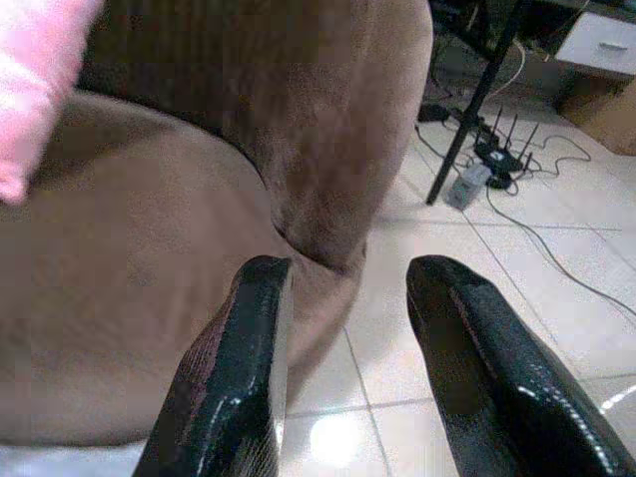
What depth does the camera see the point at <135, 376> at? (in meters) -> Approximately 0.351m.
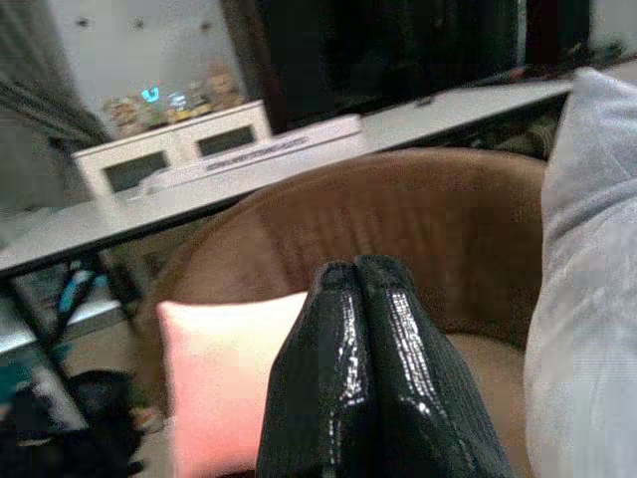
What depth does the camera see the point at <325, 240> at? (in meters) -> Approximately 0.848m.
